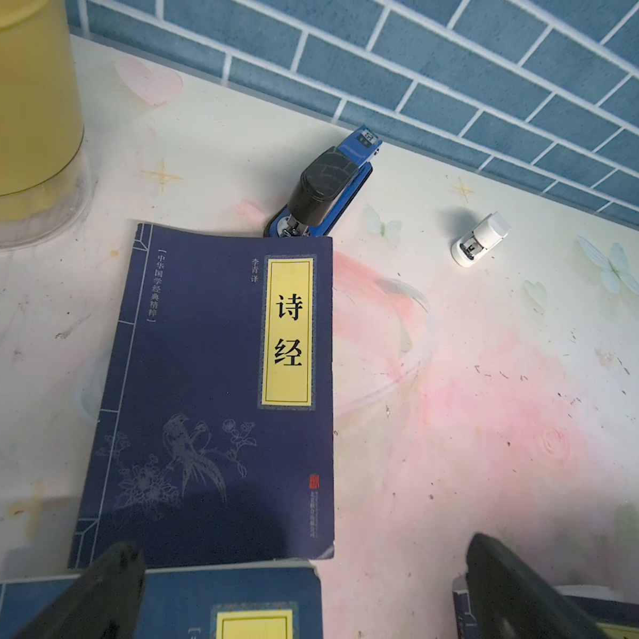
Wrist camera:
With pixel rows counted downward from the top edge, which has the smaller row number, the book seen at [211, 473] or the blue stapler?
The blue stapler
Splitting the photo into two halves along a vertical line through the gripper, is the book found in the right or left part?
Left
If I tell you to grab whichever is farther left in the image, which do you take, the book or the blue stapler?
The book
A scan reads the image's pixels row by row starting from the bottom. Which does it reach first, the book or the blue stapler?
The book
